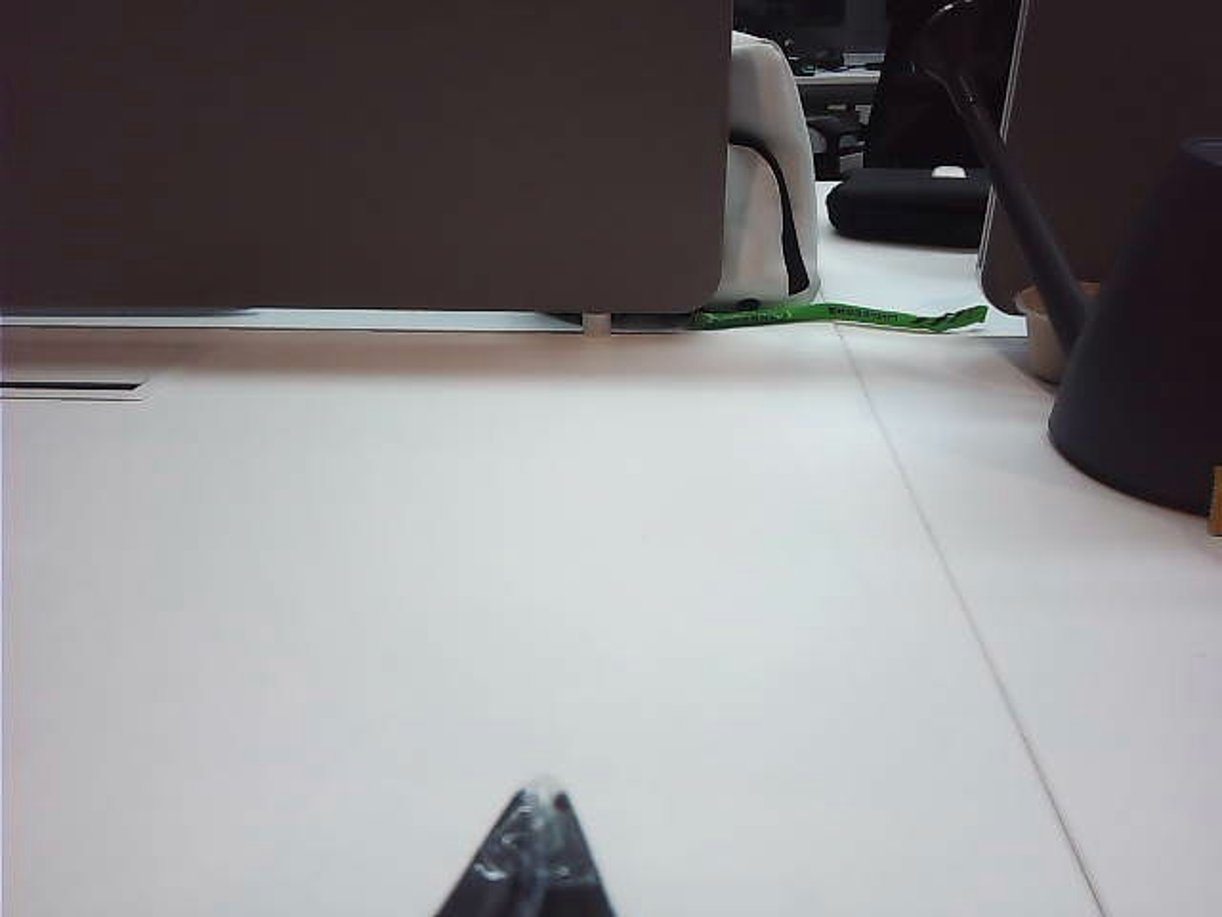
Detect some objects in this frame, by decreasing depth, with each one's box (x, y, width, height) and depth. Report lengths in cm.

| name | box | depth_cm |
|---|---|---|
| black case | [827, 168, 162, 80] | 100.7 |
| green lanyard | [689, 302, 298, 30] | 75.6 |
| white bag | [712, 32, 107, 274] | 75.0 |
| black cone-shaped container | [1050, 139, 172, 375] | 46.9 |

